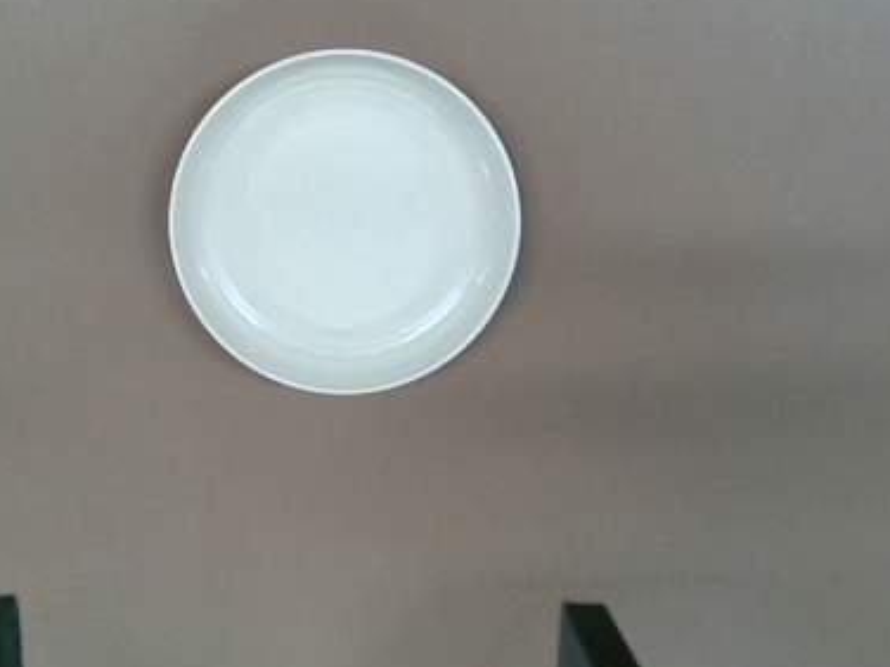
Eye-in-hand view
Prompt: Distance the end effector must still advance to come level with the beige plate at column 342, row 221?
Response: Approximately 382 mm

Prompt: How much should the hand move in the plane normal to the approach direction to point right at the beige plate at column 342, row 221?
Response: 5 mm right and 56 mm up

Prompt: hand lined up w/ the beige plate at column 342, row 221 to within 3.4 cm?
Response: No

